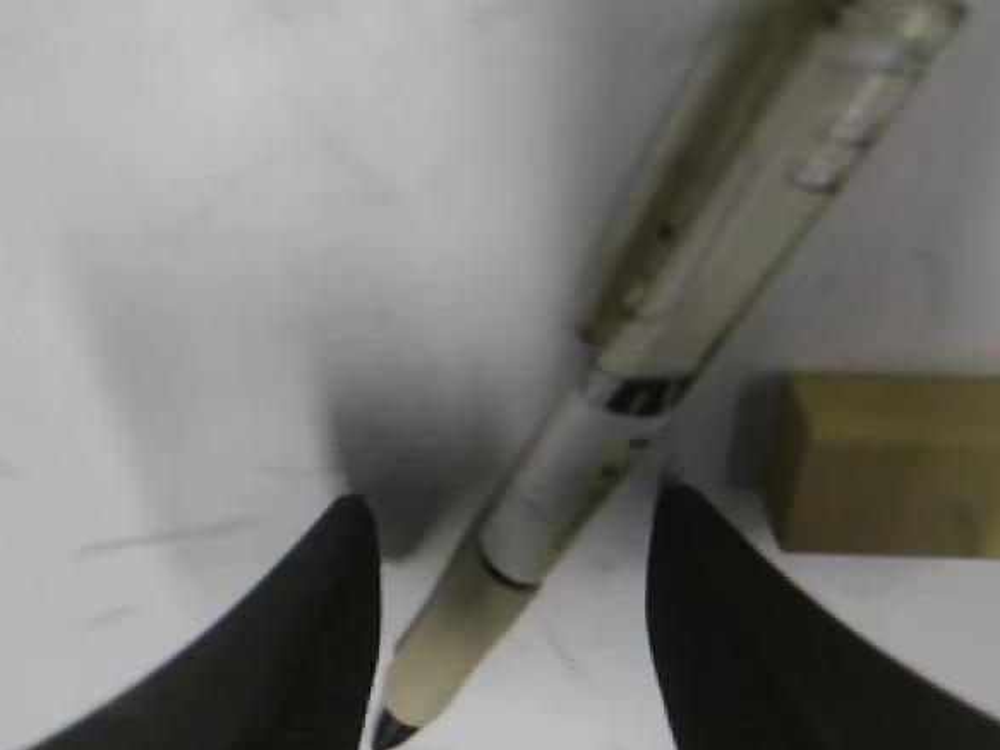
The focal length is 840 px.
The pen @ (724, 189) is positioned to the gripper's right.
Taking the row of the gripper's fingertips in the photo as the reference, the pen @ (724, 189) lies above it.
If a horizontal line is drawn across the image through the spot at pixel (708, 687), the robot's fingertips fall above it.
